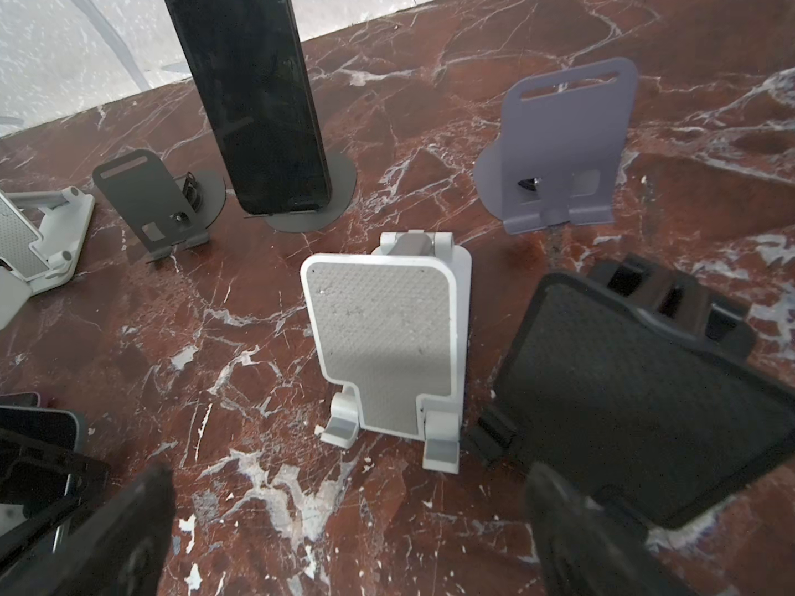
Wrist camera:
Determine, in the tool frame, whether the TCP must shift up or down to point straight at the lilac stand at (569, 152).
up

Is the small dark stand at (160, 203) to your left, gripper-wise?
yep

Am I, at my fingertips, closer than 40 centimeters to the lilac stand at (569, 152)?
yep

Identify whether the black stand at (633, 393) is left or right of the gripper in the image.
right

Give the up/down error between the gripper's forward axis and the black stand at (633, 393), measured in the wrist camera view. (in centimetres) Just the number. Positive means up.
0.3

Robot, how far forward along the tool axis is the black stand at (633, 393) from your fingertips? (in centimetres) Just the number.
2.4

